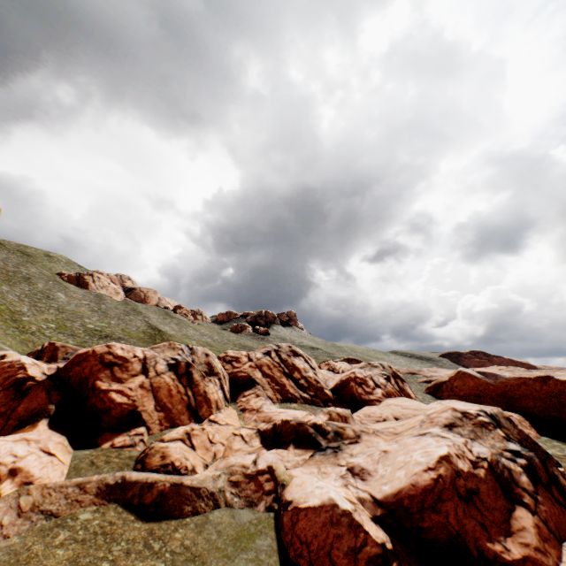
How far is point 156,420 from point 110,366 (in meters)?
6.04

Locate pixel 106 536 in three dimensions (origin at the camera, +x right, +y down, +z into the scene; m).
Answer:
(-8.13, 11.68, 13.05)

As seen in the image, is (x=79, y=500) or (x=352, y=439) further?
(x=352, y=439)

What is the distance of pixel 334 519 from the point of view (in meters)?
13.6

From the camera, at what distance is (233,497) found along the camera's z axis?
53.7 feet

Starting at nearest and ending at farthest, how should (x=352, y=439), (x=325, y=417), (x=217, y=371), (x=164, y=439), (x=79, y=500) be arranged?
(x=79, y=500), (x=164, y=439), (x=352, y=439), (x=325, y=417), (x=217, y=371)

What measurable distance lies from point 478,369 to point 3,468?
60.6m

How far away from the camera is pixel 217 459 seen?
67.6ft

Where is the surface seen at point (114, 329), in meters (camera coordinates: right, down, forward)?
(-31.63, 8.72, 53.12)

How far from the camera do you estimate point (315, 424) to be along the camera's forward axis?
2405 cm

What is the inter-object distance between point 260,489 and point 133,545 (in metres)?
6.83

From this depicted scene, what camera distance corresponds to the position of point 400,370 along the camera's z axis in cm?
6544

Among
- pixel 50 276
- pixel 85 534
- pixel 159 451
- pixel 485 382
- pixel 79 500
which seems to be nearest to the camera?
pixel 85 534

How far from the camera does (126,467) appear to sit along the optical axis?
1817 cm

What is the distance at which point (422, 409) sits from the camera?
112ft

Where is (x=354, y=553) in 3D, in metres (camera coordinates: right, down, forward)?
(3.13, 11.90, 12.46)

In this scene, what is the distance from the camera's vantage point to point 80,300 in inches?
2501

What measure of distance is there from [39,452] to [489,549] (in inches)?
950

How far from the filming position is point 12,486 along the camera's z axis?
48.1 ft

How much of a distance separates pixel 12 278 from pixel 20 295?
11766 millimetres

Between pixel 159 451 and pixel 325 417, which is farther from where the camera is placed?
pixel 325 417

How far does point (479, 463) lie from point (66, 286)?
276 feet

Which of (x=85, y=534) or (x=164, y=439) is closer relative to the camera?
(x=85, y=534)
